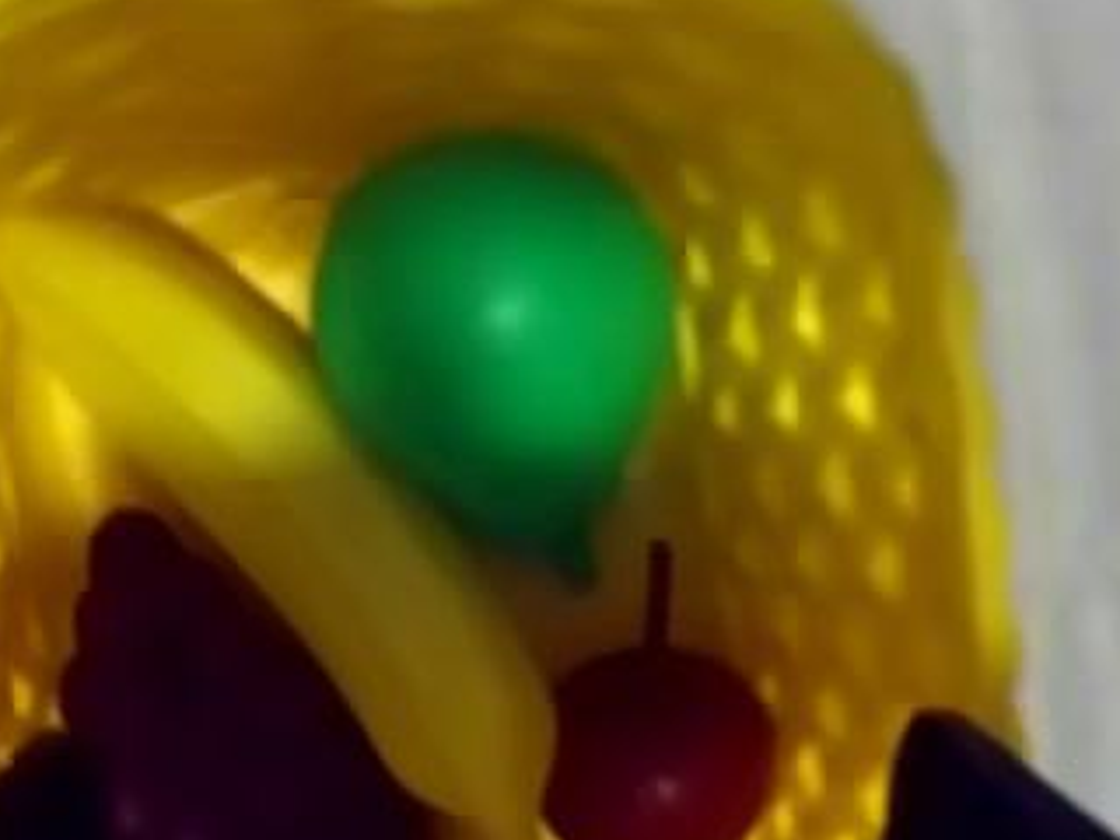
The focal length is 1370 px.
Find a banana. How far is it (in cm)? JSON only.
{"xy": [267, 509], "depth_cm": 23.3}
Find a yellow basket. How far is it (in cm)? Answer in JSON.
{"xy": [887, 439], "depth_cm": 21.3}
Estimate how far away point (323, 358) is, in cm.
23.6
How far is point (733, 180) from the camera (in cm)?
23.2
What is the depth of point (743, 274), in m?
0.24
